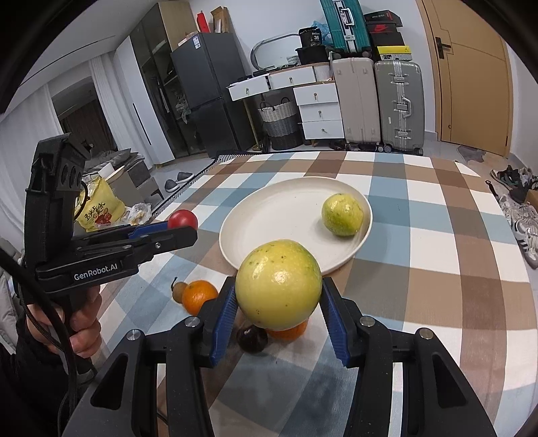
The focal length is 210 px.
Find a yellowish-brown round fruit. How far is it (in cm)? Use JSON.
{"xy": [279, 278], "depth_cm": 10.2}
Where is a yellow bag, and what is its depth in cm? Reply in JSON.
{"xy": [103, 208], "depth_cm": 84.1}
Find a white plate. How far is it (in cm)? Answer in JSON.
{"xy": [286, 208], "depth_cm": 38.2}
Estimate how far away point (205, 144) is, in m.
2.748
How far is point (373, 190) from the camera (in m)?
0.369
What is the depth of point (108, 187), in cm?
87.8
